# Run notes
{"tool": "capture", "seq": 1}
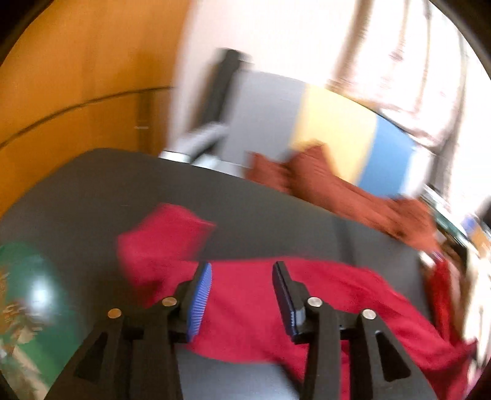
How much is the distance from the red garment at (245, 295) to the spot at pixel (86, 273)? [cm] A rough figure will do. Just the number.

25

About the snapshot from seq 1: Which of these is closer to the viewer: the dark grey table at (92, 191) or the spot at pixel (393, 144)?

dark grey table at (92, 191)

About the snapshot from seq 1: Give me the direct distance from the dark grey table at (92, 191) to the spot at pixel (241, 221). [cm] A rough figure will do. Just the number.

36

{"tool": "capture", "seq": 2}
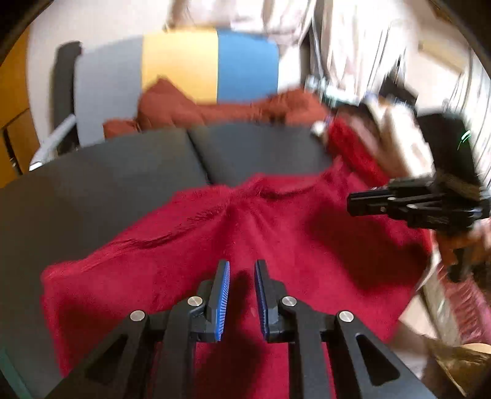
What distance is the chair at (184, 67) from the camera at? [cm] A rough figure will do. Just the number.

67

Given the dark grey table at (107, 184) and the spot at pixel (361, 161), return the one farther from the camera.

spot at pixel (361, 161)

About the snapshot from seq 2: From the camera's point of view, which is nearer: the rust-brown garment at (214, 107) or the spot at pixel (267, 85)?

rust-brown garment at (214, 107)

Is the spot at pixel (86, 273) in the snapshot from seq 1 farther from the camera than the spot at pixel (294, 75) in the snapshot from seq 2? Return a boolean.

False

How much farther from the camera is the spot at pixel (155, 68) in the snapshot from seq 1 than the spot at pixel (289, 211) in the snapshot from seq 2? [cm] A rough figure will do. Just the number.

54

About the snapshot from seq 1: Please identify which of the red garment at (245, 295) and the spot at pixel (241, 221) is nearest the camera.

red garment at (245, 295)

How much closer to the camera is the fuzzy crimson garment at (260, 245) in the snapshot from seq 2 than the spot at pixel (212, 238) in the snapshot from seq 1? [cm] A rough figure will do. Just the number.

15

